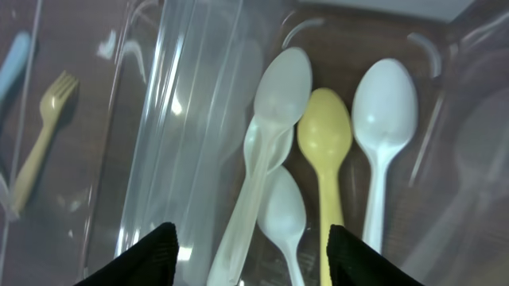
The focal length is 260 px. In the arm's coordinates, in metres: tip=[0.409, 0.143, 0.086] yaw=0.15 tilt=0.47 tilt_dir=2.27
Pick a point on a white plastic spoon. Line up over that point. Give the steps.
White plastic spoon: pixel (281, 214)
Where the gripper would land: (286, 187)
Gap right in the image ≈ -0.003 m
Gap up in the image ≈ -0.021 m
Image right, in the arm's axes = (cos(yaw), sin(yaw)) = (cos(0.15), sin(0.15)) = (0.989, 0.149)
Image up, in the arm's axes = (-sin(yaw), cos(yaw)) = (-0.149, 0.989)
Move = gap right × image right + gap up × image up = -0.003 × (0.989, 0.149) + (-0.021) × (-0.149, 0.989) = (0.000, -0.021) m
Target = tip + move = (0.409, 0.143) + (0.000, -0.021) = (0.409, 0.122) m
Distance to move = √(0.000² + (-0.021)²) = 0.021 m
Already lined up (within 0.02 m)? 0.021 ≥ 0.02, so no
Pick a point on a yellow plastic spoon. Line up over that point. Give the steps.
Yellow plastic spoon: pixel (324, 130)
Where the gripper would land: (286, 187)
Gap right in the image ≈ 0.025 m
Gap up in the image ≈ 0.041 m
Image right, in the arm's axes = (cos(yaw), sin(yaw)) = (cos(0.15), sin(0.15)) = (0.989, 0.149)
Image up, in the arm's axes = (-sin(yaw), cos(yaw)) = (-0.149, 0.989)
Move = gap right × image right + gap up × image up = 0.025 × (0.989, 0.149) + 0.041 × (-0.149, 0.989) = (0.019, 0.044) m
Target = tip + move = (0.409, 0.143) + (0.019, 0.044) = (0.428, 0.187) m
Distance to move = √(0.019² + 0.044²) = 0.048 m
Already lined up (within 0.02 m)? 0.048 ≥ 0.02, so no
